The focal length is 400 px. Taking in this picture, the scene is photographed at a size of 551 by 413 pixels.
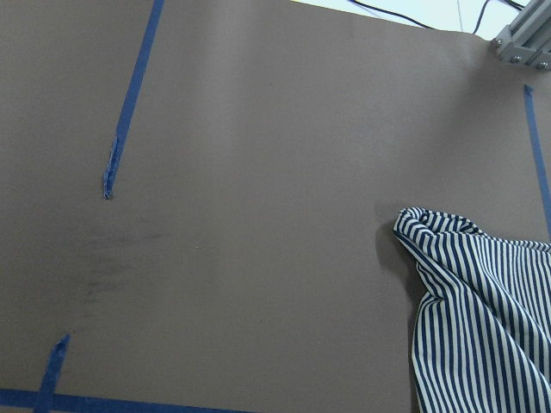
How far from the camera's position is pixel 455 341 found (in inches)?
12.46

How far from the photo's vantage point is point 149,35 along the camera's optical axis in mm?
385

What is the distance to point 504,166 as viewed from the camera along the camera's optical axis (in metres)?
0.392

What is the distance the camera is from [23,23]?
36.9 cm

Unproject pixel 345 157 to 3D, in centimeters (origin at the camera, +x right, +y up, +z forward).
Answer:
(6.4, 4.8, 36.8)

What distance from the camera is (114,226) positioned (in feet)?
1.023

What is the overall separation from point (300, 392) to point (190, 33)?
0.338m

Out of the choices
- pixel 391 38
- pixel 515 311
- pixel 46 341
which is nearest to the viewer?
pixel 46 341

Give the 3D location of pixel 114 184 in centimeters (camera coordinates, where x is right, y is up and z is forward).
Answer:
(-13.1, 2.0, 32.5)

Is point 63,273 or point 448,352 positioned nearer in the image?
point 63,273

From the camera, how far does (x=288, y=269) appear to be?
32.0 centimetres

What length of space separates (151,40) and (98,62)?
5.5 cm

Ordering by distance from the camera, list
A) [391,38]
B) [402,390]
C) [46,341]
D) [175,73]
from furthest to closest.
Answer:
[391,38] → [175,73] → [402,390] → [46,341]

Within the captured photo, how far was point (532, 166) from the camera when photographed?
0.398 m

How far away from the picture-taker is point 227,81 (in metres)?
0.380

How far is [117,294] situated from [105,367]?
0.050 m

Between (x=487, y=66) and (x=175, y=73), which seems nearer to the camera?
(x=175, y=73)

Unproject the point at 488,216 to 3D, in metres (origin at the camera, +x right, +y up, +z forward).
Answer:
(0.196, -0.007, 0.369)

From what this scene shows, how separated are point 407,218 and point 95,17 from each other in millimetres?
348

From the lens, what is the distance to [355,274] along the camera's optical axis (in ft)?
1.074

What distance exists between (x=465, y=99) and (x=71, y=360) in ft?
1.399

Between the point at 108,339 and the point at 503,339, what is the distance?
0.301 metres

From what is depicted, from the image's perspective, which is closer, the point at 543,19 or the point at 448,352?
the point at 448,352
